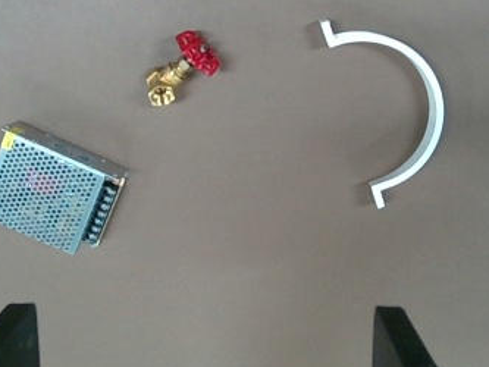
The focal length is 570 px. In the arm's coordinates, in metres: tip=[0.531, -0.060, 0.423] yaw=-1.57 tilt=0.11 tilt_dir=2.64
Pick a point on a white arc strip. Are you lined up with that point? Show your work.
White arc strip: at (414, 163)
Spot straight below the gripper: (252, 106)
Gap right in the picture ≈ 0.162 m
Gap up in the picture ≈ -0.056 m
Picture right, in the arm's axes = (cos(yaw), sin(yaw)) = (cos(-1.57), sin(-1.57)) = (0.001, -1.000)
Picture up, in the arm's axes = (-sin(yaw), cos(yaw)) = (1.000, 0.001)
Move = gap right × picture right + gap up × picture up = 0.162 × (0.001, -1.000) + (-0.056) × (1.000, 0.001) = (-0.056, -0.162) m
New position = tip + move = (0.531, -0.060) + (-0.056, -0.162) = (0.475, -0.222) m
Length of the move = √((-0.056)² + (-0.162)²) = 0.171 m
Lined up (within 0.02 m)? 0.171 ≥ 0.02, so no
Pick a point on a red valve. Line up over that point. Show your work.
Red valve: at (198, 53)
Spot straight below the gripper: (252, 106)
Gap right in the picture ≈ -0.048 m
Gap up in the picture ≈ 0.058 m
Picture right, in the arm's axes = (cos(yaw), sin(yaw)) = (cos(-1.57), sin(-1.57)) = (0.001, -1.000)
Picture up, in the arm's axes = (-sin(yaw), cos(yaw)) = (1.000, 0.001)
Move = gap right × picture right + gap up × picture up = -0.048 × (0.001, -1.000) + 0.058 × (1.000, 0.001) = (0.058, 0.048) m
New position = tip + move = (0.531, -0.060) + (0.058, 0.048) = (0.589, -0.012) m
Length of the move = √(0.058² + 0.048²) = 0.075 m
Lined up before moving (within 0.02 m)? 0.075 ≥ 0.02, so no
